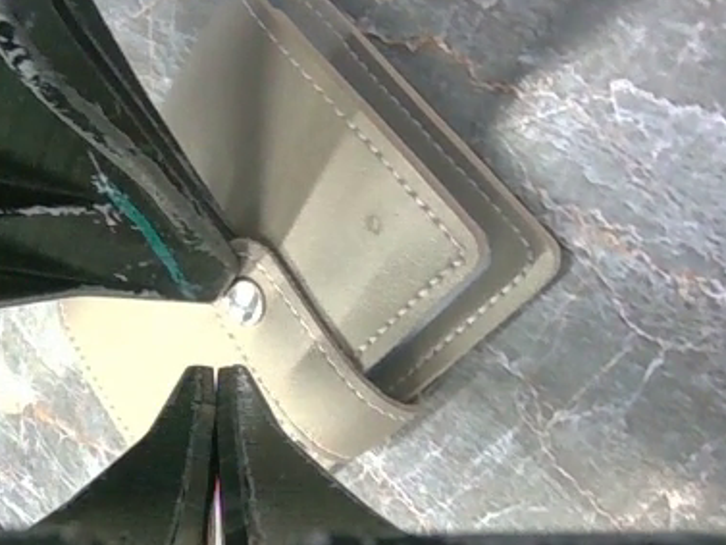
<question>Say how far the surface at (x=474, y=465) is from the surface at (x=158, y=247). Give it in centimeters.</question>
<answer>7.5 cm</answer>
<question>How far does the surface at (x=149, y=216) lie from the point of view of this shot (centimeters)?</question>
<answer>13.8 cm</answer>
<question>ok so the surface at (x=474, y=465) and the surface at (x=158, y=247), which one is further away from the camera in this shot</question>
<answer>The surface at (x=474, y=465)</answer>
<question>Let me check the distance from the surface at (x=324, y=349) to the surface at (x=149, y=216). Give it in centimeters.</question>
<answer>4.2 cm</answer>
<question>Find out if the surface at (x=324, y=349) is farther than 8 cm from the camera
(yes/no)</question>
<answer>Yes</answer>
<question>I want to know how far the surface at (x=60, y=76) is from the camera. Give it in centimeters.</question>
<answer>10.3 cm</answer>
